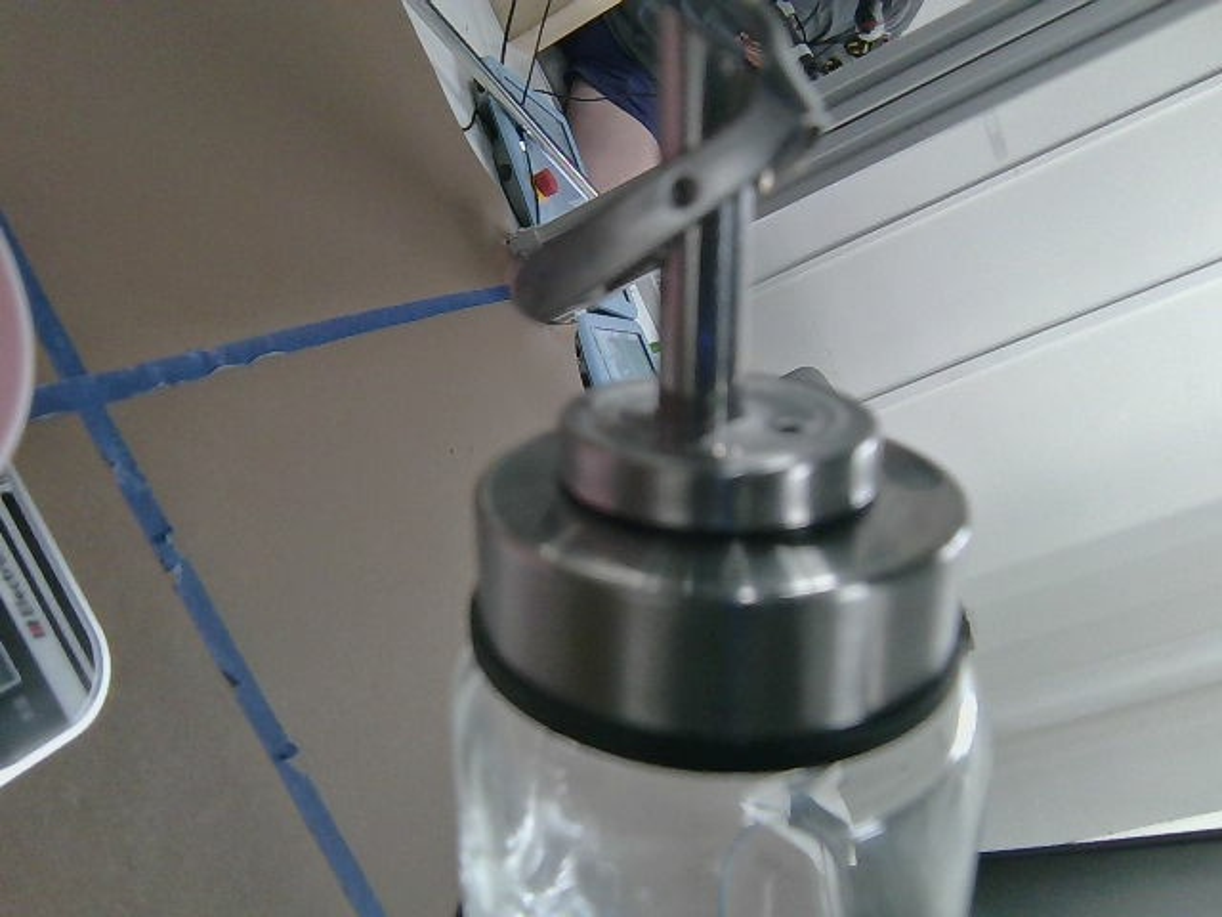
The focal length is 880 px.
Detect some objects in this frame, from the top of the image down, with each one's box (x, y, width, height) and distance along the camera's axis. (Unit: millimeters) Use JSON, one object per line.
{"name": "pink bowl", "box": [0, 235, 34, 233], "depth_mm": 114}
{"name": "silver digital scale", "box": [0, 470, 111, 315], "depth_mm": 207}

